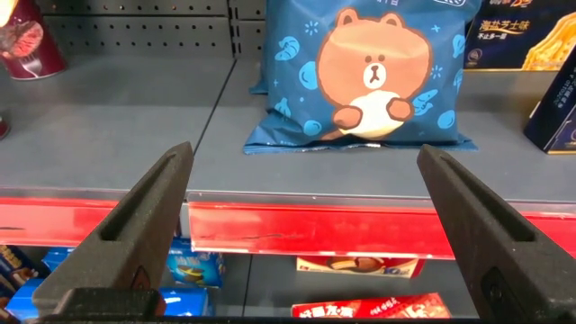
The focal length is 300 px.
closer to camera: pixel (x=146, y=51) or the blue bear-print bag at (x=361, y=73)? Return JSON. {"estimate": "blue bear-print bag at (x=361, y=73)"}
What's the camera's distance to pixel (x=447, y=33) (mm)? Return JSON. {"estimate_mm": 231}
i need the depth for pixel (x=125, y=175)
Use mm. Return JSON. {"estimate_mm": 250}
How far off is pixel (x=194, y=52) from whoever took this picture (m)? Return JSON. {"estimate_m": 0.471}
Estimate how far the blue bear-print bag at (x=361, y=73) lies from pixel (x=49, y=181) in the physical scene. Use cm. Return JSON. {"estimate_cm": 28.3}
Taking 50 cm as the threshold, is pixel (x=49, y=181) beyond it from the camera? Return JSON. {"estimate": false}
